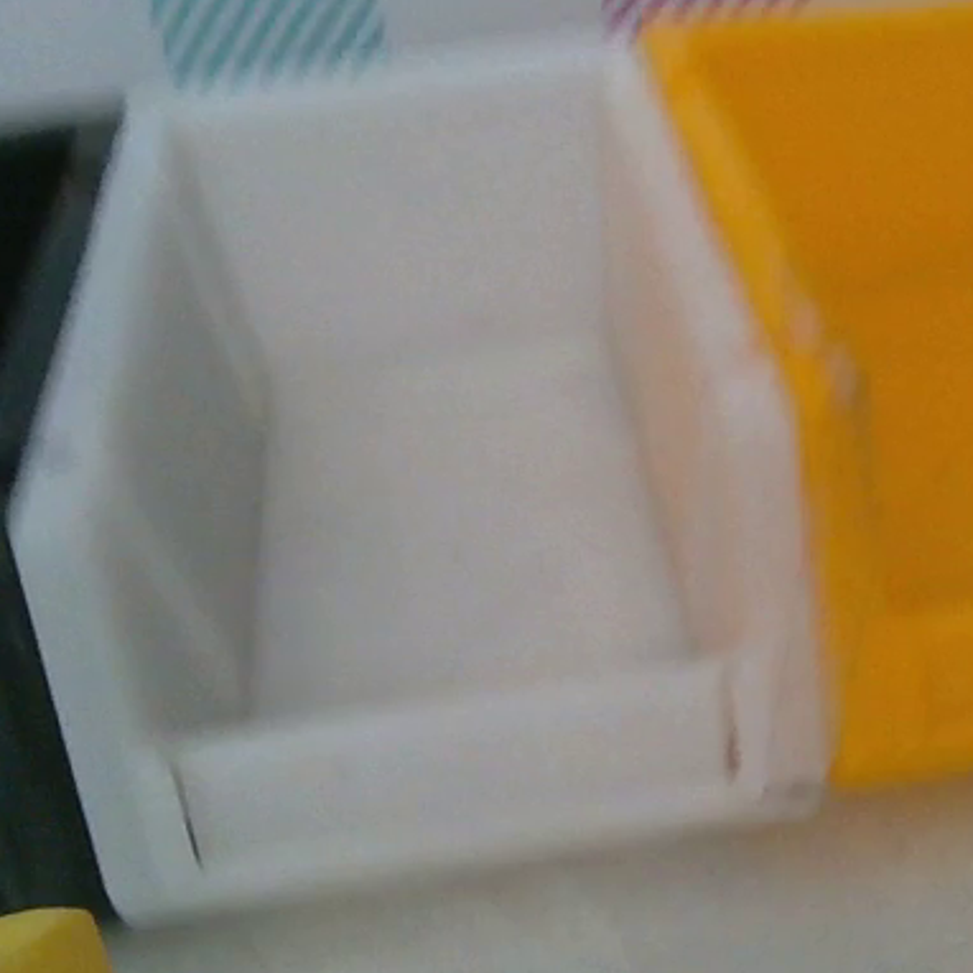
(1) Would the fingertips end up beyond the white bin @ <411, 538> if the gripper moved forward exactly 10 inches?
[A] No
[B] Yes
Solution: B
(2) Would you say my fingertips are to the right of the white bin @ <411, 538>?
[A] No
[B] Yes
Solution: B
